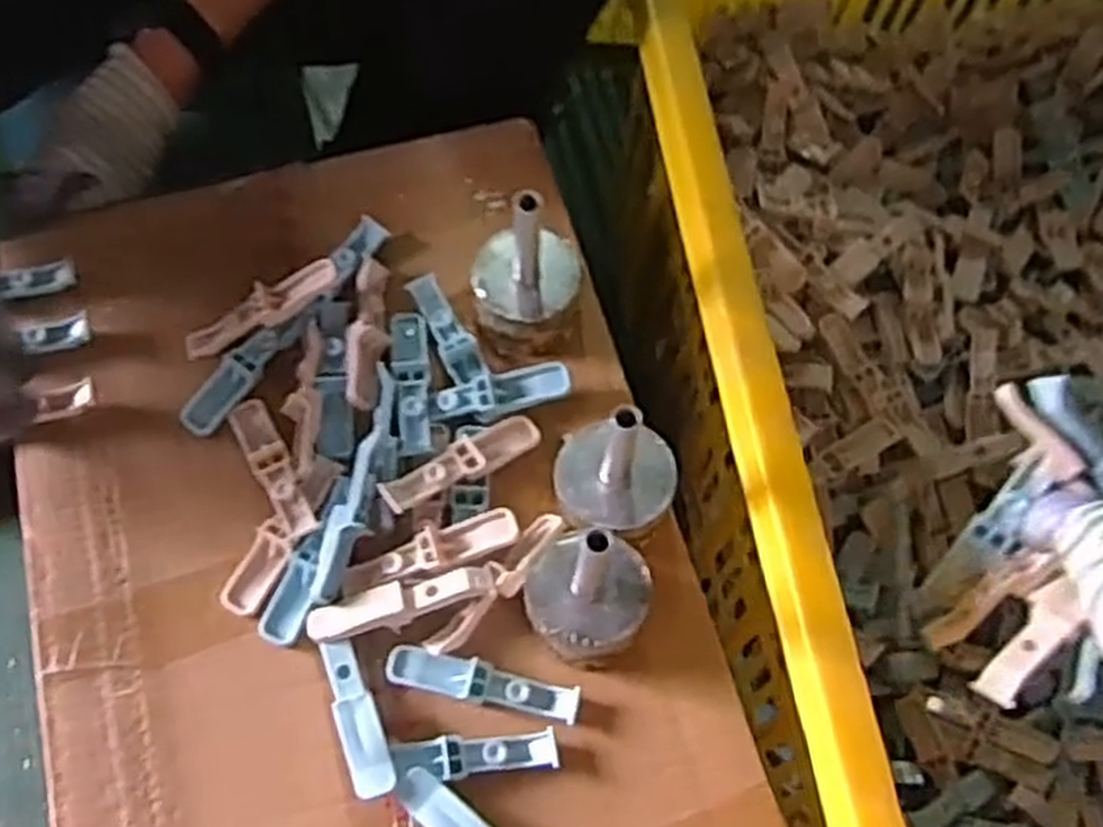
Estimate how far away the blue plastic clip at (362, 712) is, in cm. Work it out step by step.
Edges: (337, 641), (380, 801)
Real size ~ 8.2 cm
Size in the image = sqrt((380 - 337)**2 + (801 - 641)**2) = 166 px
Focal length ~ 1020 px
Depth = focal length * real size / size in the image = 1020 * 8.2 / 166 = 50.4 cm
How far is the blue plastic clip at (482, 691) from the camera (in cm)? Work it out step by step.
Edges: (385, 661), (581, 706)
Real size ~ 10.2 cm
Size in the image = sqrt((581 - 385)**2 + (706 - 661)**2) = 201 px
Depth = focal length * real size / size in the image = 1020 * 10.2 / 201 = 51.8 cm
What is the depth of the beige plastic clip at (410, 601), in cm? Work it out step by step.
Edges: (306, 635), (492, 574)
Real size ~ 10.1 cm
Size in the image = sqrt((492 - 306)**2 + (635 - 574)**2) = 196 px
Depth = focal length * real size / size in the image = 1020 * 10.1 / 196 = 52.6 cm
